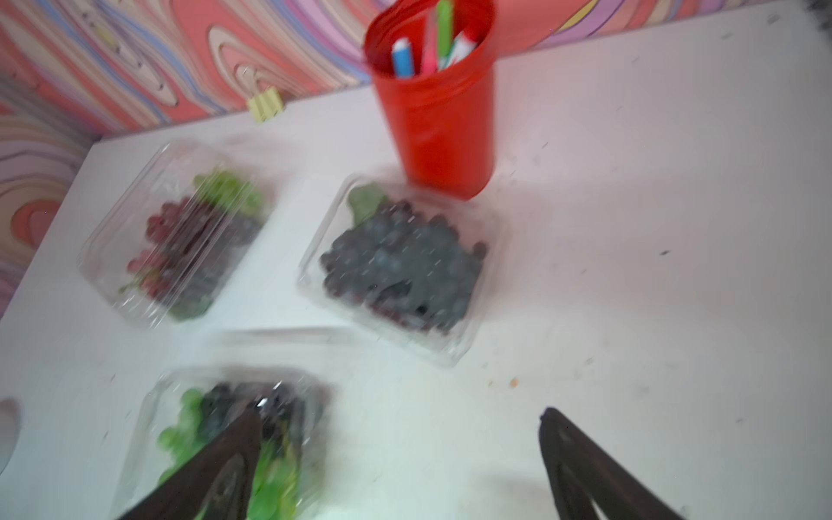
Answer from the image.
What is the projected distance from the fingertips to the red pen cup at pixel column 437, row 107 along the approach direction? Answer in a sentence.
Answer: In the pointing direction, the distance still to close between the jaws and the red pen cup at pixel column 437, row 107 is 0.195m.
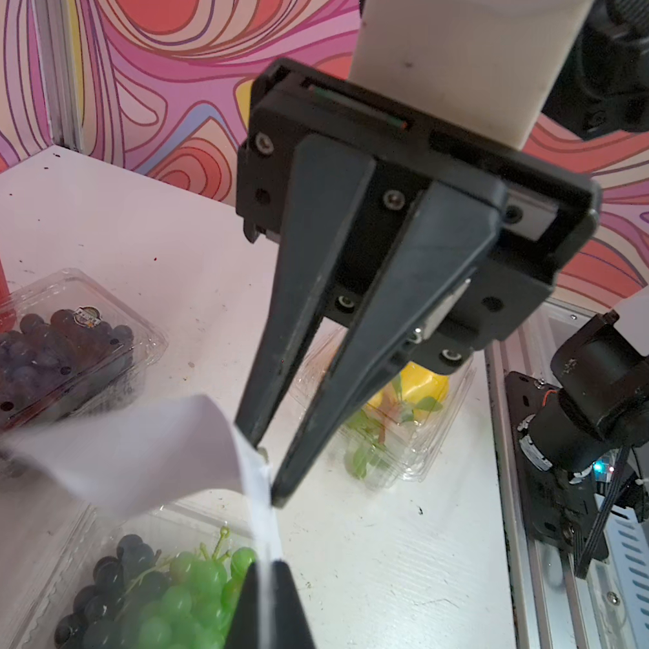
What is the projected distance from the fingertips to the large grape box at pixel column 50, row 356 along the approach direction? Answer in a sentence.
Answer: In the pointing direction, the distance still to close between the jaws and the large grape box at pixel column 50, row 356 is 0.231m.
